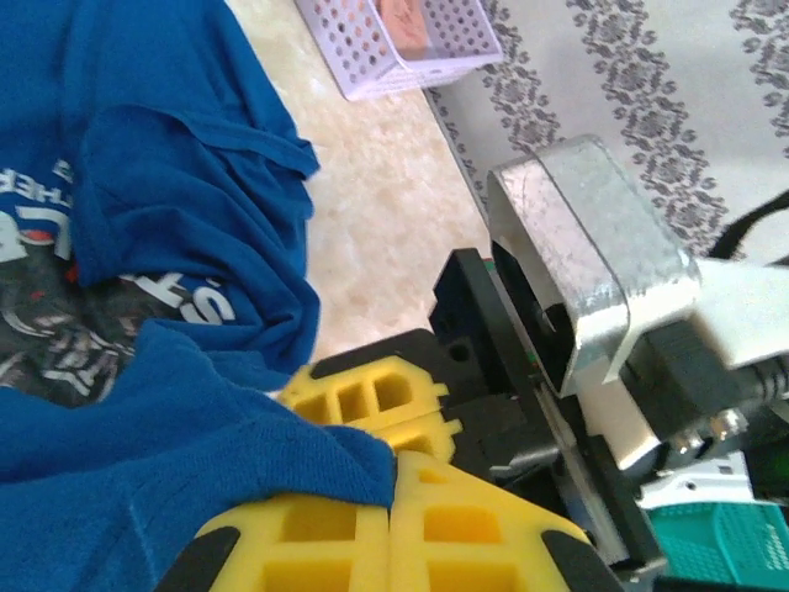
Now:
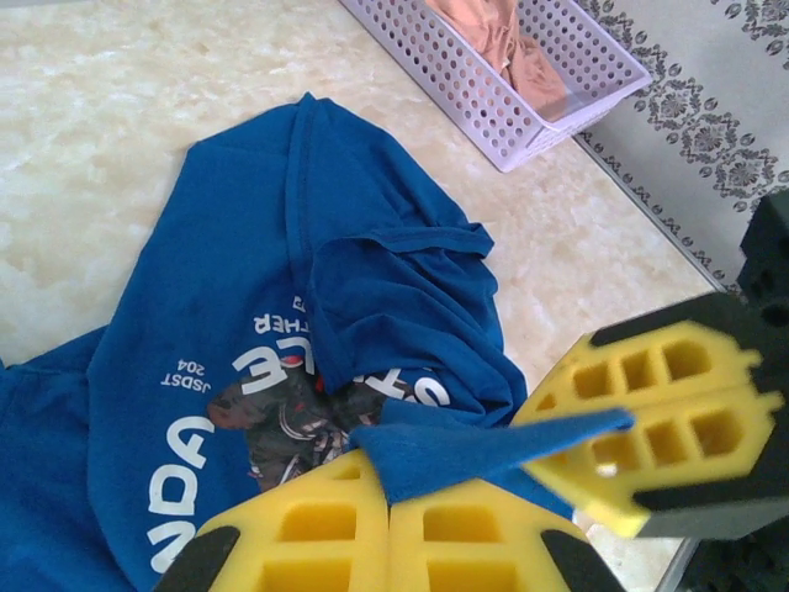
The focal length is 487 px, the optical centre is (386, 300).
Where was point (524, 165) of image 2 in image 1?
[370, 100]
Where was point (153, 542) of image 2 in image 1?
out of view
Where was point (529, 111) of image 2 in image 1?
[387, 42]
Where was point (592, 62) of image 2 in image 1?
[457, 21]
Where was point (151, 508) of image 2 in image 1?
out of view
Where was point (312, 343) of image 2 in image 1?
[72, 222]
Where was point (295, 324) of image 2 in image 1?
[52, 194]
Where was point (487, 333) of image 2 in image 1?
[291, 255]
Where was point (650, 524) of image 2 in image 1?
moved
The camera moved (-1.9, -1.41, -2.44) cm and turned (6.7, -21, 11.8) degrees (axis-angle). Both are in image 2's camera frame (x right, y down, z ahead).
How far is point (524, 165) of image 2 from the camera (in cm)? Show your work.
In image 1: (370, 100)
Lens distortion: small
Without the rotation = (370, 100) rotated by (-6.7, 21, -11.8) degrees = (514, 146)
Parallax in y = 146 - 165 = -19 px
Pixels from centre = 146 - 300 = -154 px
Depth = (focal length × move down - pixels from centre × move ahead) / parallax = (487 × (-1.41) - (-154) × (-2.44)) / (-19) = (-686.67 - 375.76) / (-19) = -1062.43 / (-19) = 55.9 cm
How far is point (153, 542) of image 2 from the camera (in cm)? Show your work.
In image 1: out of view, so can't triangulate
Estimated depth ≈ 25.7 cm
